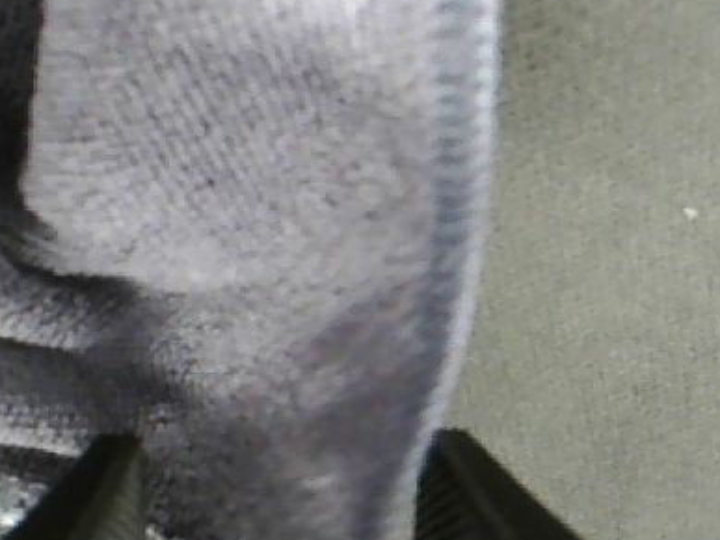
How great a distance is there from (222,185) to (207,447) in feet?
0.128

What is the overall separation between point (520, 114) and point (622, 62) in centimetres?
1.6

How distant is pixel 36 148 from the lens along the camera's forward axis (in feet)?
0.320

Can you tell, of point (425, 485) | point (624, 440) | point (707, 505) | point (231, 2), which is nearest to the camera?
point (231, 2)

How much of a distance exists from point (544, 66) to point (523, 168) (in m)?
0.016

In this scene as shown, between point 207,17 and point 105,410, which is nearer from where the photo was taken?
point 207,17

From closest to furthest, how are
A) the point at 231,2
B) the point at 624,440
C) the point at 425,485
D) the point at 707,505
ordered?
the point at 231,2
the point at 425,485
the point at 624,440
the point at 707,505

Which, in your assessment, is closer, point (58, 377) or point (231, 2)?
point (231, 2)

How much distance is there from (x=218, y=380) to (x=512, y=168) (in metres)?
0.052

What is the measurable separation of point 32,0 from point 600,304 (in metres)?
0.103

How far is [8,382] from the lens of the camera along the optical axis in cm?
11.2

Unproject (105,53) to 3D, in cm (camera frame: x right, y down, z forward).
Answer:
(-2.6, -2.2, 9.3)

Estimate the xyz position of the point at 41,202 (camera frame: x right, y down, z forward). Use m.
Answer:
(-0.036, -0.008, 0.101)

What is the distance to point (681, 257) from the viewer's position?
15.8 cm

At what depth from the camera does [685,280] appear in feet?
0.529

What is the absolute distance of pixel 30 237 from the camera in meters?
0.104

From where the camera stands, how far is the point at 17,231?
103 mm

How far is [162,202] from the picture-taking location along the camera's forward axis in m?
0.104

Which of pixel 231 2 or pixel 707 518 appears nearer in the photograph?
pixel 231 2

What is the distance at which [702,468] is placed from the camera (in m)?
0.197

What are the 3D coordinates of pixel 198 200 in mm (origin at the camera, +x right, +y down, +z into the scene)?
(-19, -8, 105)

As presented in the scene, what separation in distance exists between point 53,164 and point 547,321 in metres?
0.088

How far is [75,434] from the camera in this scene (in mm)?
119
